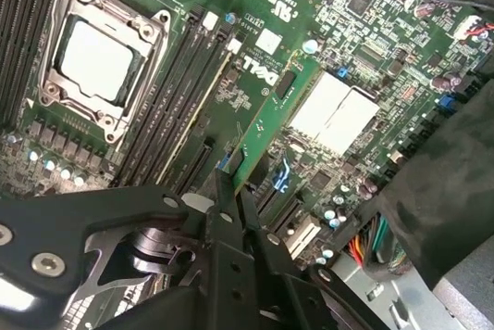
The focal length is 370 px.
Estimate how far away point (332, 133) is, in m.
0.250
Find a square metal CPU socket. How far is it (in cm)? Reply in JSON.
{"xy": [105, 49], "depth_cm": 24.7}
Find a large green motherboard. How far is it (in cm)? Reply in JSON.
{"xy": [371, 79], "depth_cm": 24.1}
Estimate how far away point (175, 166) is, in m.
0.288
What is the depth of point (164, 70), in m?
0.253
